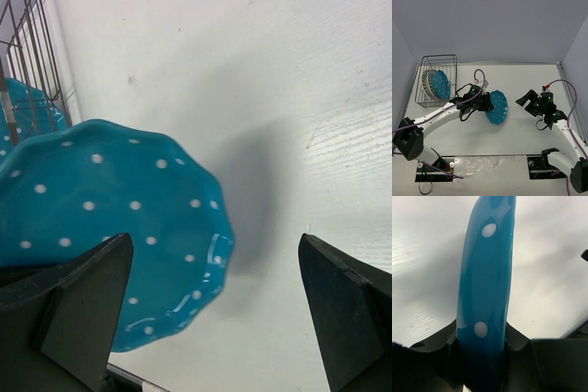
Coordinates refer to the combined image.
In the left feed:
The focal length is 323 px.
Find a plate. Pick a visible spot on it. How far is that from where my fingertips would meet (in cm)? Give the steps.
Where the fingertips would meet: at (213, 240), depth ≈ 14.9 cm
Plate: at (117, 204), depth ≈ 25.2 cm
Forward = object depth - fingertip depth = 25.2 - 14.9 = 10.3 cm
Right of the fingertips ≈ -7.5 cm
Down from the fingertips ≈ -1.3 cm
Distance = sqrt(forward^2 + right^2 + down^2) = sqrt(10.3^2 + (-7.5)^2 + (-1.3)^2) = 12.8 cm
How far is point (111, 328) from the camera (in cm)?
12.0
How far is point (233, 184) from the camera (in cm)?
32.6
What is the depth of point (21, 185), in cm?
23.0
